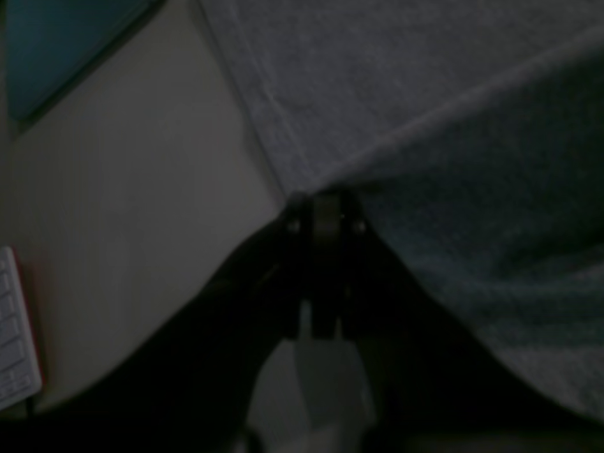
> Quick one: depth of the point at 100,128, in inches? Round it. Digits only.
12
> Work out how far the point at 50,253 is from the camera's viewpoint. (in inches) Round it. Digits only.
13
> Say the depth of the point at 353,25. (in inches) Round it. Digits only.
8
